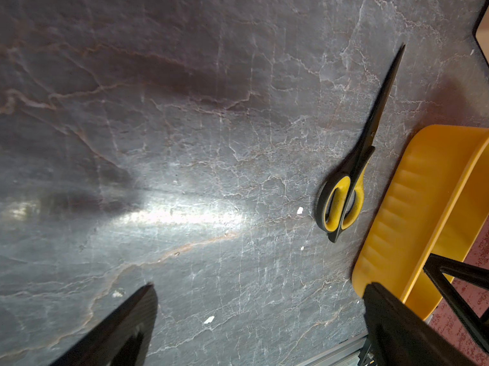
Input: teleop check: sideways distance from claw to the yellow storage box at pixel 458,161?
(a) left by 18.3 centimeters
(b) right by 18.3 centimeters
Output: b
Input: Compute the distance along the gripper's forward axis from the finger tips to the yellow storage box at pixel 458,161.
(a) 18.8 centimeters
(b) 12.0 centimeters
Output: b
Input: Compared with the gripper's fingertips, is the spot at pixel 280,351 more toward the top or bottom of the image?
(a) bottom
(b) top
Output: a
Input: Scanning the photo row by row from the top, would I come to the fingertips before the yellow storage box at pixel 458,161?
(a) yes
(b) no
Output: b
